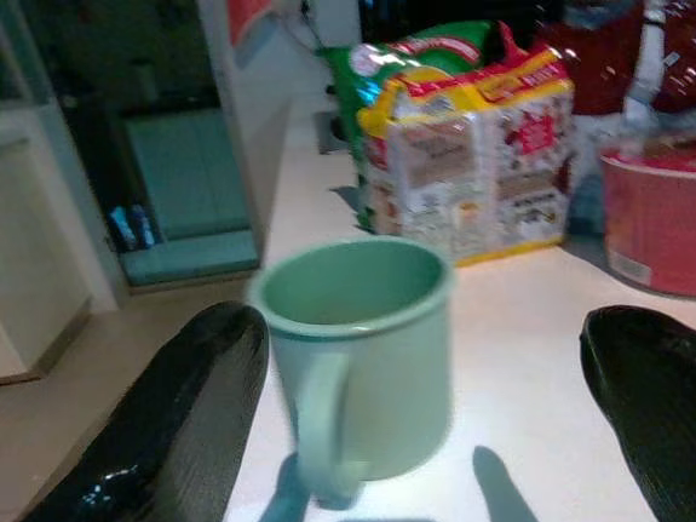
is the red bowl at pixel (690, 218) left or right of the pale green mug in this picture?
Answer: Right.
To reach the pale green mug, does the yellow noodle multipack need to go left or right, judging by the image?
Answer: Left.
would the red bowl at pixel (690, 218) travel farther from the camera or closer to it on its way to the pale green mug?
Answer: Closer.
